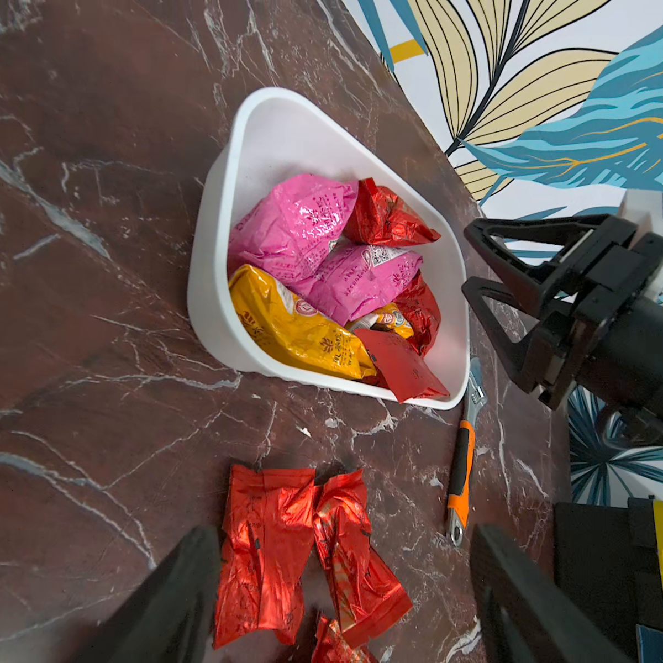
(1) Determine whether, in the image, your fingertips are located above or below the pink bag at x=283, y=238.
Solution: The fingertips appear below the pink bag at x=283, y=238 in the image.
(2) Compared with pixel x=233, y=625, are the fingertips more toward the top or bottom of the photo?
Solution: The fingertips are closer to the top edge than pixel x=233, y=625.
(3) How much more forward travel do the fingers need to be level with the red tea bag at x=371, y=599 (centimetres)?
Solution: To be level with the red tea bag at x=371, y=599, the gripper must still advance 8 centimeters.
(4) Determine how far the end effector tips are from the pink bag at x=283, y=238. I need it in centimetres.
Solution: The gap from the gripper tips to the pink bag at x=283, y=238 is around 16 centimeters.
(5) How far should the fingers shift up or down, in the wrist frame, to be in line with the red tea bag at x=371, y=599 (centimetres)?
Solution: To bring the jaws onto the red tea bag at x=371, y=599 vertically in the wrist view, the gripper should travel 18 centimeters down.
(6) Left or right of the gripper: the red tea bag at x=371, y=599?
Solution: The red tea bag at x=371, y=599 is positioned to the gripper's right.
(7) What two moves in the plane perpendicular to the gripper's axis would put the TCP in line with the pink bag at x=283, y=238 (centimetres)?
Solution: The in-plane displacement from the gripper axis to the pink bag at x=283, y=238 amounts to 3 centimeters left and 4 centimeters up.
